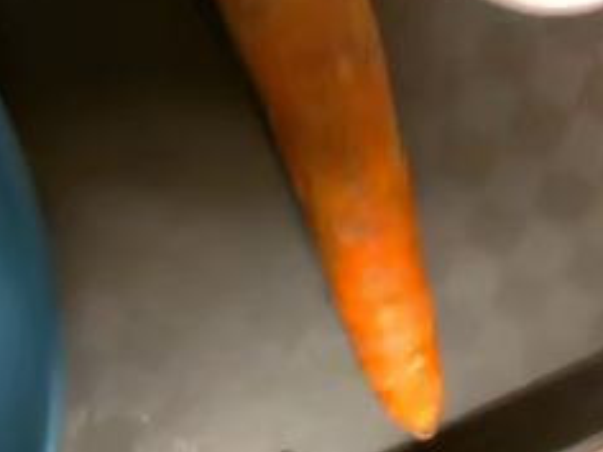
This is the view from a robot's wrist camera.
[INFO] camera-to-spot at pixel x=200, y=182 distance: 7.1 inches
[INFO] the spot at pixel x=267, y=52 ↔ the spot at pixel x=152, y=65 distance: 1.2 inches
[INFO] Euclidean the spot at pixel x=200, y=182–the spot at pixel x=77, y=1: 1.7 inches
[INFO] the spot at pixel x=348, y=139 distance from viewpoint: 6.3 inches
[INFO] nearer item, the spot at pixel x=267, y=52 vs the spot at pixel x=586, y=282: the spot at pixel x=267, y=52
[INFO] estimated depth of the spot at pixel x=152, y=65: 7.0 inches
